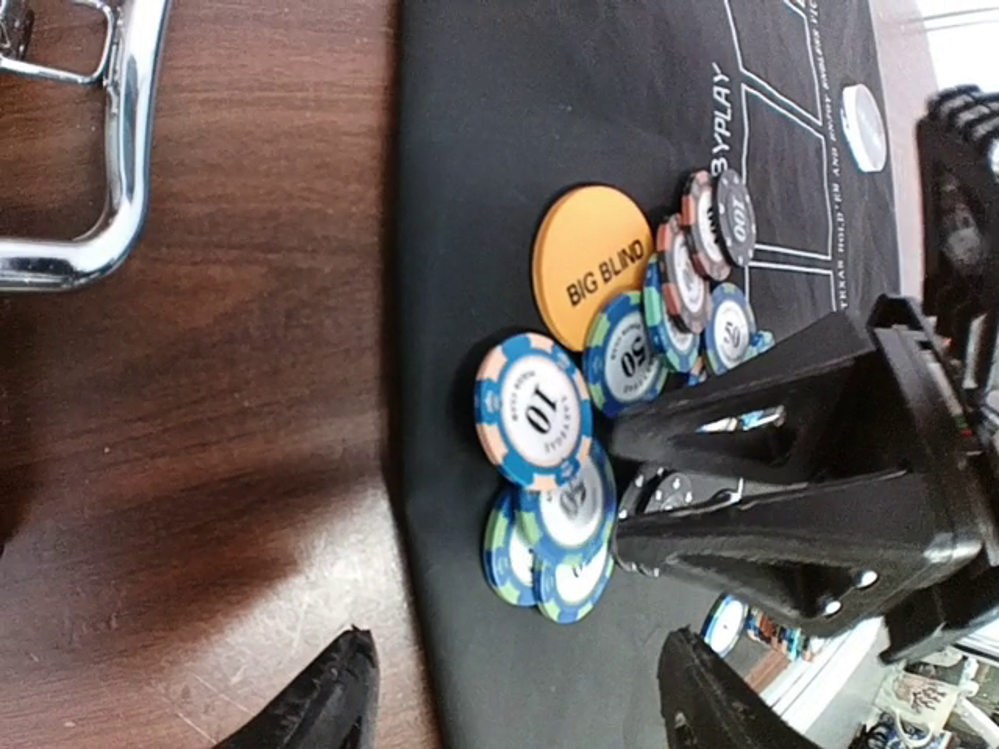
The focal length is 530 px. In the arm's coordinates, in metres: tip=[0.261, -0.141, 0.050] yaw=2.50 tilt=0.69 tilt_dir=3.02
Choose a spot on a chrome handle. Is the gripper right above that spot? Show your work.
Chrome handle: at (127, 81)
Where the gripper would land: (432, 585)
Gap right in the picture ≈ -0.067 m
Gap up in the picture ≈ 0.113 m
Picture right, in the arm's axes = (cos(yaw), sin(yaw)) = (cos(2.50), sin(2.50)) = (-0.801, 0.598)
Picture up, in the arm's axes = (-sin(yaw), cos(yaw)) = (-0.598, -0.801)
Move = gap right · picture right + gap up · picture up = -0.067 · (-0.801, 0.598) + 0.113 · (-0.598, -0.801) = (-0.014, -0.131) m
Target = tip + move = (0.261, -0.141) + (-0.014, -0.131) = (0.247, -0.272) m
Distance to move = √((-0.014)² + (-0.131)²) = 0.132 m
Lined up (within 0.02 m)? 0.132 ≥ 0.02, so no
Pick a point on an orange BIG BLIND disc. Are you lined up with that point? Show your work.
Orange BIG BLIND disc: at (595, 245)
Where the gripper would land: (432, 585)
Gap right in the picture ≈ 0.052 m
Gap up in the picture ≈ 0.086 m
Picture right, in the arm's axes = (cos(yaw), sin(yaw)) = (cos(2.50), sin(2.50)) = (-0.801, 0.598)
Picture up, in the arm's axes = (-sin(yaw), cos(yaw)) = (-0.598, -0.801)
Move = gap right · picture right + gap up · picture up = 0.052 · (-0.801, 0.598) + 0.086 · (-0.598, -0.801) = (-0.093, -0.038) m
Target = tip + move = (0.261, -0.141) + (-0.093, -0.038) = (0.168, -0.179) m
Distance to move = √((-0.093)² + (-0.038)²) = 0.100 m
Lined up (within 0.02 m)? 0.100 ≥ 0.02, so no
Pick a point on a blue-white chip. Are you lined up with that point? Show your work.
Blue-white chip: at (533, 398)
Where the gripper would land: (432, 585)
Gap right in the picture ≈ 0.027 m
Gap up in the picture ≈ 0.045 m
Picture right, in the arm's axes = (cos(yaw), sin(yaw)) = (cos(2.50), sin(2.50)) = (-0.801, 0.598)
Picture up, in the arm's axes = (-sin(yaw), cos(yaw)) = (-0.598, -0.801)
Move = gap right · picture right + gap up · picture up = 0.027 · (-0.801, 0.598) + 0.045 · (-0.598, -0.801) = (-0.049, -0.020) m
Target = tip + move = (0.261, -0.141) + (-0.049, -0.020) = (0.212, -0.161) m
Distance to move = √((-0.049)² + (-0.020)²) = 0.053 m
Lined up (within 0.02 m)? 0.053 ≥ 0.02, so no
